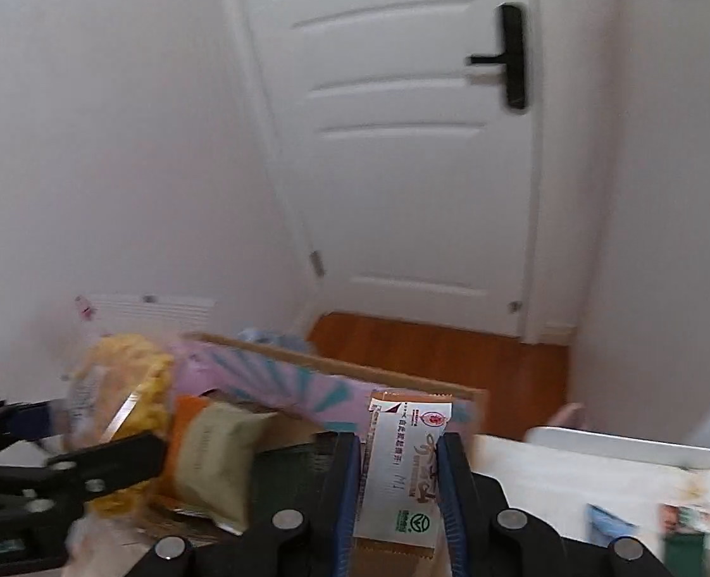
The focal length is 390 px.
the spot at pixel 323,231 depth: 134.4 centimeters
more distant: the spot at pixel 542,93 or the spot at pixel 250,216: the spot at pixel 250,216
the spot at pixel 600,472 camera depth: 24.7 centimeters
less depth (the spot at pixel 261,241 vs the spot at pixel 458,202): the spot at pixel 458,202
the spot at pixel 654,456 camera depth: 22.9 centimeters
